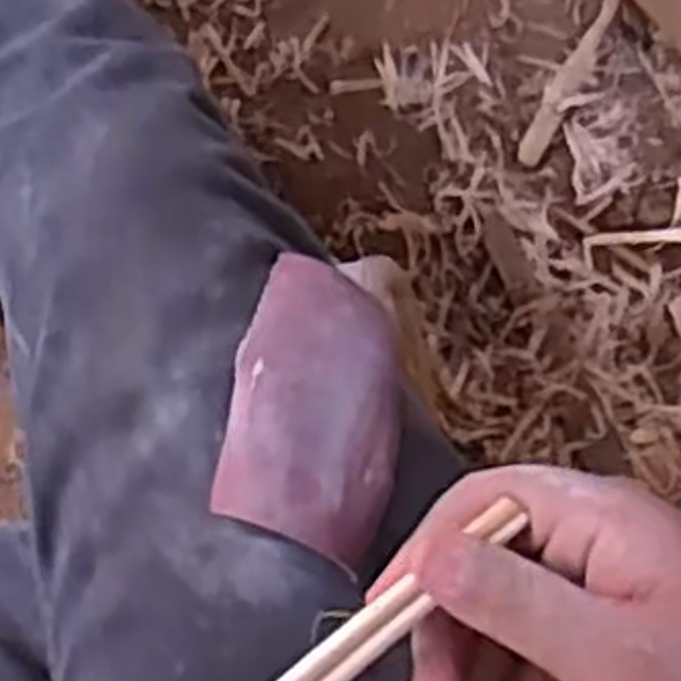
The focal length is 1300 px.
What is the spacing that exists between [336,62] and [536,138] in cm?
13.7

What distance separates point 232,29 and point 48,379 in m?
0.39

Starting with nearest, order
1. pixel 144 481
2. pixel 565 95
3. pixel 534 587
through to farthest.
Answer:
1. pixel 534 587
2. pixel 144 481
3. pixel 565 95

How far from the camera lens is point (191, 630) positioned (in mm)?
470

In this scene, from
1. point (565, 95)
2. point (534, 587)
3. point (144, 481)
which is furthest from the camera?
point (565, 95)

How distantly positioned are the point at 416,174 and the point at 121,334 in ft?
1.18

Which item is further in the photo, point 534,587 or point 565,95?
point 565,95

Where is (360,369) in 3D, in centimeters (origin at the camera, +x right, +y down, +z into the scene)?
(0.7, 1.0, 48.3)

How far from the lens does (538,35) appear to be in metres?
0.85

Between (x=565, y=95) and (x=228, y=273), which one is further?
(x=565, y=95)

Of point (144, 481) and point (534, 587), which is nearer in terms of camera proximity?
point (534, 587)

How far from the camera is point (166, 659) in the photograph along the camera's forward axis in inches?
18.76

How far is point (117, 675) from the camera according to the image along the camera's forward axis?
0.49 m

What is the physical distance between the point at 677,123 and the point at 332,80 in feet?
0.73

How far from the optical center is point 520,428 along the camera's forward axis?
745mm

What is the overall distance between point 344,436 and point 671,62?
0.49 meters

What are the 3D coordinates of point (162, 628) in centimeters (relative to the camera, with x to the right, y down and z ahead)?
(-6.5, 10.5, 47.7)

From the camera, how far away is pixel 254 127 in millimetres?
792

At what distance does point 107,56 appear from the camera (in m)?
0.55

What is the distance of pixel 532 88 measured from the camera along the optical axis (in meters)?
0.83

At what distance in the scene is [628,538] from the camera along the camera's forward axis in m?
0.37

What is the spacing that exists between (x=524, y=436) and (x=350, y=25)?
0.29 metres

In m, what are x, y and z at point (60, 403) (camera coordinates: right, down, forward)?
(-0.110, 0.025, 0.507)
